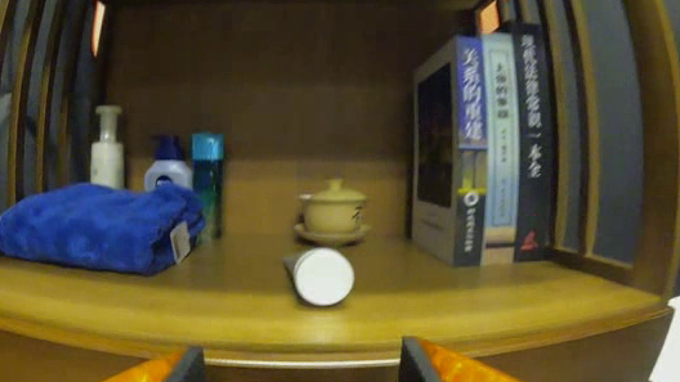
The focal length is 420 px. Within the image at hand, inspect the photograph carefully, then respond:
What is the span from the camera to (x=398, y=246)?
0.563m

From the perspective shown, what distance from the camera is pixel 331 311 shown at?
299mm

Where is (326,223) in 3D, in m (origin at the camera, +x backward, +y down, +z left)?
(-0.571, 0.051, 0.018)

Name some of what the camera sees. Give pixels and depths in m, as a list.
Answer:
- towel [97,225]: 0.364 m
- books [493,145]: 0.448 m
- bottles [171,167]: 0.569 m

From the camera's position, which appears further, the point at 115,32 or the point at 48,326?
the point at 115,32

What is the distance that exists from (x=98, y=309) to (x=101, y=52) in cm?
52.4

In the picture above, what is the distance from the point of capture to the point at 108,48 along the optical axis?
58.4 cm

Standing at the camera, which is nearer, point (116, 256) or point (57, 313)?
point (57, 313)

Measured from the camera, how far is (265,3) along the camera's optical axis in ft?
2.005

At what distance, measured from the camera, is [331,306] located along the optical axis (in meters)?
0.311

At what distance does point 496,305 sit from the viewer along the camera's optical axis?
12.04 inches

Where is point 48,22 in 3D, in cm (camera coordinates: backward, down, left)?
(-42.0, -26.4, 39.9)

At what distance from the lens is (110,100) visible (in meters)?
0.607

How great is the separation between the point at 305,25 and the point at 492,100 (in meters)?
0.355

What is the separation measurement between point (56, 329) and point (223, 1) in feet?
1.980

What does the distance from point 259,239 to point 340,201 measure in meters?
0.134

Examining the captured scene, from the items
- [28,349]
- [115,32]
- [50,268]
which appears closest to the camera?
[28,349]

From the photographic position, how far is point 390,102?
2.144 ft
